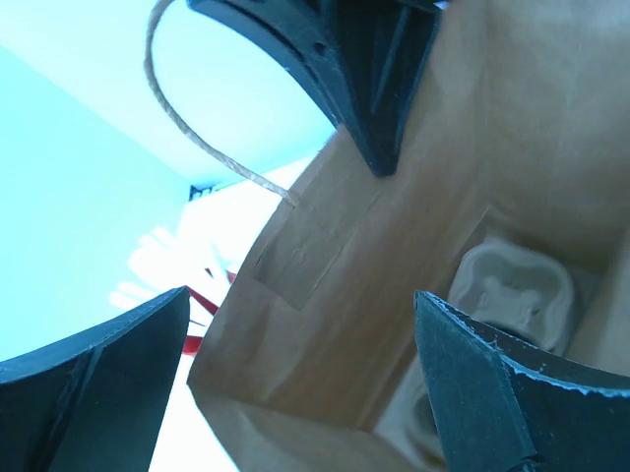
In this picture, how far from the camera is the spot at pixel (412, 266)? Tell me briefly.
The spot at pixel (412, 266) sits about 28.1 cm away.
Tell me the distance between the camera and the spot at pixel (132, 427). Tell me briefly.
Its depth is about 10.3 cm.
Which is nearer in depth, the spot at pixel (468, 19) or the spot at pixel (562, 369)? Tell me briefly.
It's the spot at pixel (562, 369).
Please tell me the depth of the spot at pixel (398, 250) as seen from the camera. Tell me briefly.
25.2 cm, roughly.
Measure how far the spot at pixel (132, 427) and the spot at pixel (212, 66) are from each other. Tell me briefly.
61.8 cm
